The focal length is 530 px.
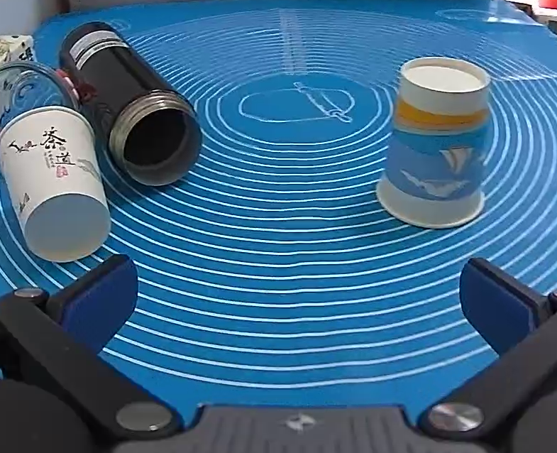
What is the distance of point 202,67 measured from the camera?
0.504 meters

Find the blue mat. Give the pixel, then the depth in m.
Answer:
(287,211), 0.323 m

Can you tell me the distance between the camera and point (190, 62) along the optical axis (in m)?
0.513

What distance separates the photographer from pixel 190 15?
0.633 metres

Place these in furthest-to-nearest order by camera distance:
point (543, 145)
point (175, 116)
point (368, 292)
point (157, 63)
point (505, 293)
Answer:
point (157, 63) → point (543, 145) → point (175, 116) → point (368, 292) → point (505, 293)

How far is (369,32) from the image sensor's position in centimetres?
56.8

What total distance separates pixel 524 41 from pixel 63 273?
539mm

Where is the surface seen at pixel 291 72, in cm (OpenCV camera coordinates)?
(1.2, -14.5, 48.4)

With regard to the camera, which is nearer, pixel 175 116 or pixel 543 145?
pixel 175 116

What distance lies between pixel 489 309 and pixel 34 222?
230mm

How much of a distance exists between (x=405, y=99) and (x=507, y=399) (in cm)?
23.7

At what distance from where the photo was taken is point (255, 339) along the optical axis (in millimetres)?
249

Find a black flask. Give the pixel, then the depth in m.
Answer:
(132,105), 0.315 m

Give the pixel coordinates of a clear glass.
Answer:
[18,98]

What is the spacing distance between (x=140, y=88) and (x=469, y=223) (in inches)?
8.91

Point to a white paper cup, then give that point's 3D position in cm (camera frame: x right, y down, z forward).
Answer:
(53, 179), at (-12.1, -2.2, 26.7)

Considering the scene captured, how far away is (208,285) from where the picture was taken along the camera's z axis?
277 millimetres

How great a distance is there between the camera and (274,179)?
351 millimetres

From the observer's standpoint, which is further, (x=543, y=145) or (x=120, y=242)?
(x=543, y=145)

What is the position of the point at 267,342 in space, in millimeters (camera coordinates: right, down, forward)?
(-5, 55, 248)

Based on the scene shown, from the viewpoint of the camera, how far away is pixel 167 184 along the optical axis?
0.348 metres
